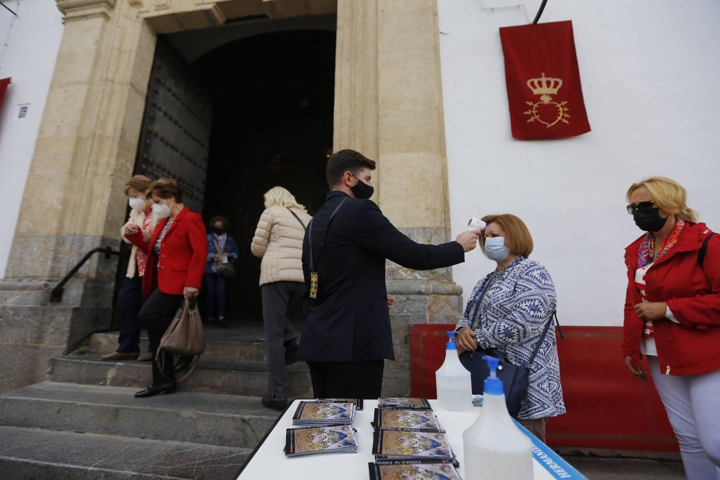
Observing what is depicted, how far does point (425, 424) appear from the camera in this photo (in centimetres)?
114

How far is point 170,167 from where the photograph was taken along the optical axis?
5.50 metres

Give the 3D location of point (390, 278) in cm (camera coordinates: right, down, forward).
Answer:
(30, 38, 345)

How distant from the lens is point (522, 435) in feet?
2.63

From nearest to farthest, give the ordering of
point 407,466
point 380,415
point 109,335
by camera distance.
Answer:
point 407,466 → point 380,415 → point 109,335

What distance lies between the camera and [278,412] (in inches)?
109

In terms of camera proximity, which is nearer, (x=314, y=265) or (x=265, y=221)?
(x=314, y=265)

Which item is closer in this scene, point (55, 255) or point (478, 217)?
point (478, 217)

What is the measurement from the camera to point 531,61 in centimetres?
383

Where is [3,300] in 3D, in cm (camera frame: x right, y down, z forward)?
(-417, 70, 407)

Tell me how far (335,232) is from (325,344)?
520 millimetres

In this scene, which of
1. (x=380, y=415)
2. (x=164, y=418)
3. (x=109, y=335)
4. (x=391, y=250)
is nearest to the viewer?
(x=380, y=415)

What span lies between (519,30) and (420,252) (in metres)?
3.68

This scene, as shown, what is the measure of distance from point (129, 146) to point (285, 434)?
16.8 ft

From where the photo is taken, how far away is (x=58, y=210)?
4355mm

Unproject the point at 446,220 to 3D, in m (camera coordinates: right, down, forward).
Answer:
(0.88, -0.20, 3.53)

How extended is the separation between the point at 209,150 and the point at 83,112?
288 centimetres

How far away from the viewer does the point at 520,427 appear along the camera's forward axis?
1.18 m

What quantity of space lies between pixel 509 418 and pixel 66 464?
9.58 ft

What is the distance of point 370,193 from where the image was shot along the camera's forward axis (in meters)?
1.95

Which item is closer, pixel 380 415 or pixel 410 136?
pixel 380 415

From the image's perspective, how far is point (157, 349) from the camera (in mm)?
3033

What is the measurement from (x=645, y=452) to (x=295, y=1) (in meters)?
6.12
